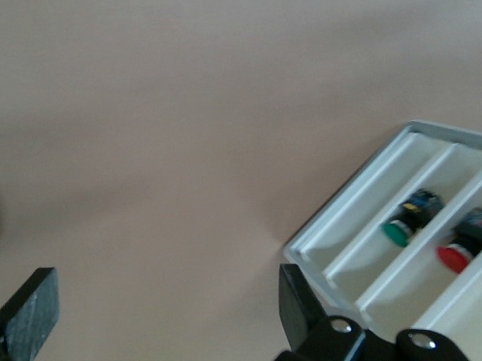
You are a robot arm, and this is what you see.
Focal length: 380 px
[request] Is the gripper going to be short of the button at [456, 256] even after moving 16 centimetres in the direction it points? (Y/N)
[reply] Y
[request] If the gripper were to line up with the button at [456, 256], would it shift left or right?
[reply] right
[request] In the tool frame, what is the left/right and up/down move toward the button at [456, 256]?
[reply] right: 29.7 centimetres / down: 9.5 centimetres
